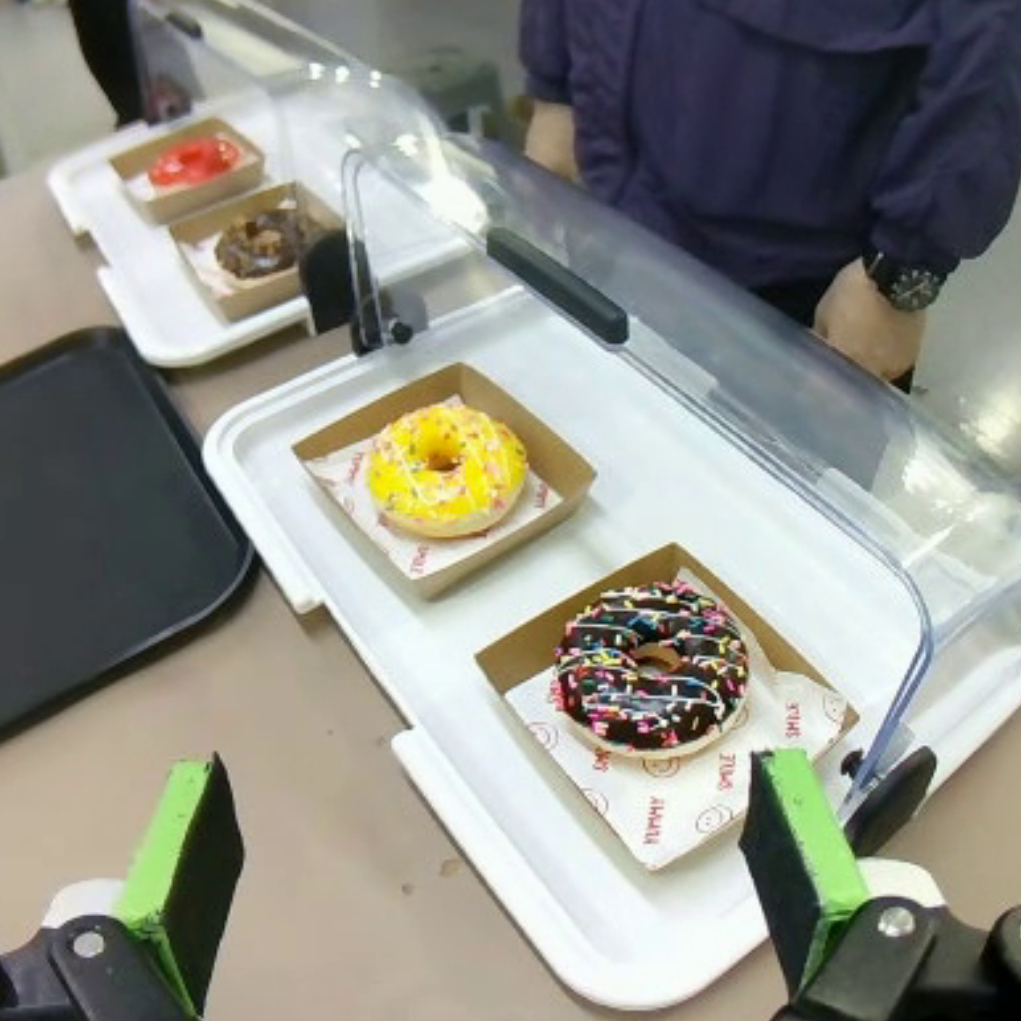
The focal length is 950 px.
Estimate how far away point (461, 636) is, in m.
0.505
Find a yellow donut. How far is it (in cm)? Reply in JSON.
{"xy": [448, 466], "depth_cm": 56.8}
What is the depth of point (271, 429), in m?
0.609
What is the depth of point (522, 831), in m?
0.423
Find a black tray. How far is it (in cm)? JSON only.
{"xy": [40, 527], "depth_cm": 57.2}
